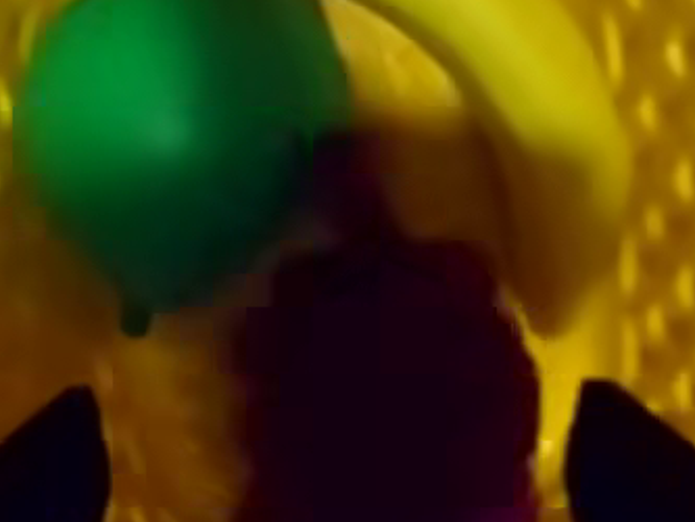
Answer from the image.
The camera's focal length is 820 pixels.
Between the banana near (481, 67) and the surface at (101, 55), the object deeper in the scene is the banana near (481, 67).
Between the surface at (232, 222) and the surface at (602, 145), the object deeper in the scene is the surface at (602, 145).
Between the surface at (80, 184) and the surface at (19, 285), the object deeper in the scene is the surface at (19, 285).
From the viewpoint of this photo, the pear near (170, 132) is 12.6 cm away.
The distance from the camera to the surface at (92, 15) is 12.8 cm.
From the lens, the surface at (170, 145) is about 12.6 cm away.
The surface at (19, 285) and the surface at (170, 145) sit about 5.1 cm from each other.
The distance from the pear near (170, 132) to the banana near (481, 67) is 7.2 cm.
